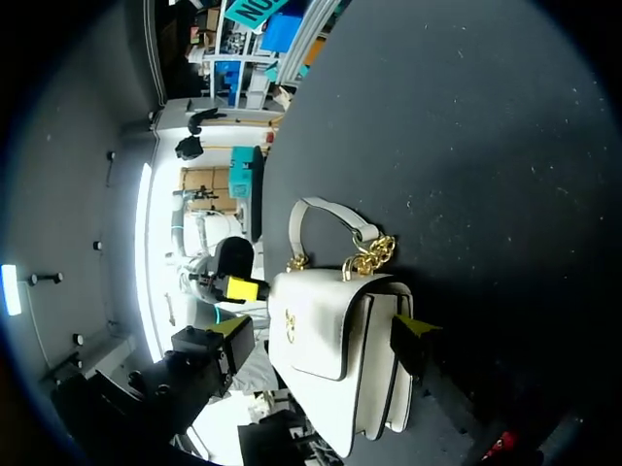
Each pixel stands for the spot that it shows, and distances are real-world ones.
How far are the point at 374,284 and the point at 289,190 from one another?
30.5 centimetres

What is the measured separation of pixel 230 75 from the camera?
2.04m

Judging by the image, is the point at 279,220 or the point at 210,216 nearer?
the point at 279,220

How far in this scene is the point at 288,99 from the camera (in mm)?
2161

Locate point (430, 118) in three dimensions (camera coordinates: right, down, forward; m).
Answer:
(0.062, -0.071, 0.092)

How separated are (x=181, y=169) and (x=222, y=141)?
889 millimetres

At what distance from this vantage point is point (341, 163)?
19.1 centimetres

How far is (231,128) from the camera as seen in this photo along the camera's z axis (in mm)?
2901

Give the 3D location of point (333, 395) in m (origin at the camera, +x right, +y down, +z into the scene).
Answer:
(0.008, 0.102, 0.108)

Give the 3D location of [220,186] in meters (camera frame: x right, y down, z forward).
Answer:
(-1.670, -0.893, 2.994)

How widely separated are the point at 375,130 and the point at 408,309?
0.426ft

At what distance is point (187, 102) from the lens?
8.532ft

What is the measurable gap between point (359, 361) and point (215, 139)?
12.921 ft

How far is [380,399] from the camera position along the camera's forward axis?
0.09m

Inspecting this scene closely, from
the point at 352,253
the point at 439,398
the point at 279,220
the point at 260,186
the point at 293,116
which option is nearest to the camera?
the point at 439,398

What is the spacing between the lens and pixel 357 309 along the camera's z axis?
0.11 meters

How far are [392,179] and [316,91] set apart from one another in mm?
229

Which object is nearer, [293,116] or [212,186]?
[293,116]

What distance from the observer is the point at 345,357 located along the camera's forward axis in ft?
0.33

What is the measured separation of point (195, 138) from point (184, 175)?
0.70 m

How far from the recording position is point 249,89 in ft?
7.92

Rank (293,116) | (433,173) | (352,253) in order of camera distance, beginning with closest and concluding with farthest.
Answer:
(433,173) → (352,253) → (293,116)

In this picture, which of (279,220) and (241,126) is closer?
(279,220)
